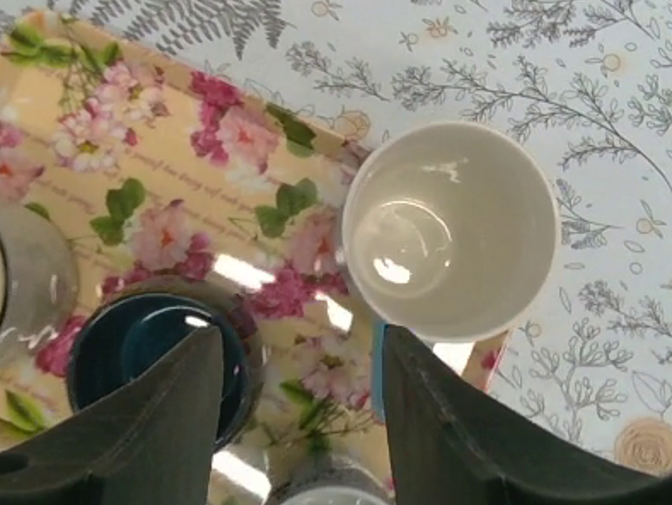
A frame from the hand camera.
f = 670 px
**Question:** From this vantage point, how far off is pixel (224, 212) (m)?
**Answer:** approx. 0.345 m

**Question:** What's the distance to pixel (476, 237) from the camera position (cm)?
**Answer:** approx. 31.3 cm

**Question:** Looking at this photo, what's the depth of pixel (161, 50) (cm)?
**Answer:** approx. 35.2 cm

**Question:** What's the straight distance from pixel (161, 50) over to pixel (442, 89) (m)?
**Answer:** approx. 0.151 m

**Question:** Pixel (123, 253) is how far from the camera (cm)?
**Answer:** approx. 34.1 cm

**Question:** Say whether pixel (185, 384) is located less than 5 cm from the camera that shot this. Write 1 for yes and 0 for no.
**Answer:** 0

